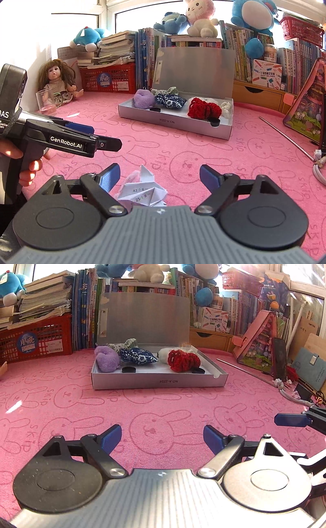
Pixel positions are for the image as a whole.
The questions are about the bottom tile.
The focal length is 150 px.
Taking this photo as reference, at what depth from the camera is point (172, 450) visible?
7.31 inches

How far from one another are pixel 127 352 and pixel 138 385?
13.6cm

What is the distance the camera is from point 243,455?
86 millimetres

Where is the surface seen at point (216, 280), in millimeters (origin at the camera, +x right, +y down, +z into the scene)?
(258, -537, 551)

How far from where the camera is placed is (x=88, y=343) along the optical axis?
1.523 feet

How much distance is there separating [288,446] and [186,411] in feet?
0.696

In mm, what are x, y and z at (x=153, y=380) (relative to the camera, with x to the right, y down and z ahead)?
(-18, -21, 295)

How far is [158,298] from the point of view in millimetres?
459

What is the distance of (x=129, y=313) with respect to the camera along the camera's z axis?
453mm

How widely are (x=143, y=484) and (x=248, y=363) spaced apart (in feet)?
1.982

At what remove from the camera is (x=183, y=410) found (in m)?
0.257

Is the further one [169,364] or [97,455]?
[169,364]

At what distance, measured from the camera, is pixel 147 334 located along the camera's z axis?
1.603 ft

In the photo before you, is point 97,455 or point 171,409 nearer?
point 97,455

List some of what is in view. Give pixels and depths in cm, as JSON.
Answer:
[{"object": "open silver box", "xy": [159, 381], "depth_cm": 29.8}, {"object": "pink bunny-print cloth", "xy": [163, 406], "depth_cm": 26.1}]

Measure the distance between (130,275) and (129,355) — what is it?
15.24 inches

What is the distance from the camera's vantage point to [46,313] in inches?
12.19

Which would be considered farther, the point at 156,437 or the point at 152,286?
the point at 152,286
